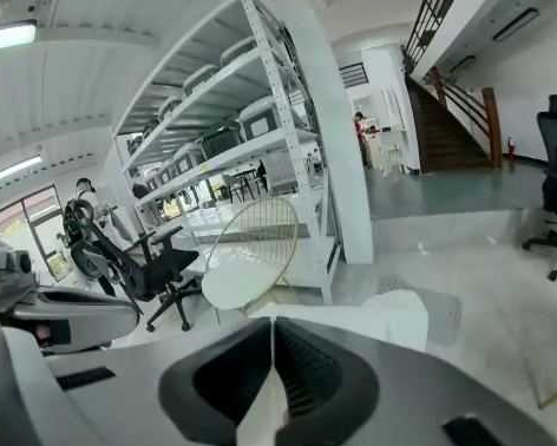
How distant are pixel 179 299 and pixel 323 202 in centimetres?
136.6

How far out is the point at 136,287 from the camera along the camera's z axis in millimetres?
977

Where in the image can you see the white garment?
(260, 431)

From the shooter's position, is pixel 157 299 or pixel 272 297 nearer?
pixel 272 297

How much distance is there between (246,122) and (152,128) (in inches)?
39.96

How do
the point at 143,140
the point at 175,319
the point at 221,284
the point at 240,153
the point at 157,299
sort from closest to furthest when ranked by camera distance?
the point at 221,284 < the point at 240,153 < the point at 175,319 < the point at 143,140 < the point at 157,299

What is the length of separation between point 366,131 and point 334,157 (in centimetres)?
438.2

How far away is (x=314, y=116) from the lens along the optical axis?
1.129 m

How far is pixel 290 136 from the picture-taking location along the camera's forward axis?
750 mm

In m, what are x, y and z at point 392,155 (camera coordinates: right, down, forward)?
(2.164, -1.314, 2.970)

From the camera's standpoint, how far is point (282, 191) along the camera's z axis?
1990 millimetres

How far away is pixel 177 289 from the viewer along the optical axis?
1349mm

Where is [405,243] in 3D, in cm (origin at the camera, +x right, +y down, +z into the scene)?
(101.6, 15.6, 124.5)

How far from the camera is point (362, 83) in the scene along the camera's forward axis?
5.116m

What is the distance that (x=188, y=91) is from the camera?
3.226 feet

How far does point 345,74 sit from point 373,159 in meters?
4.023

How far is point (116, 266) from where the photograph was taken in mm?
1003
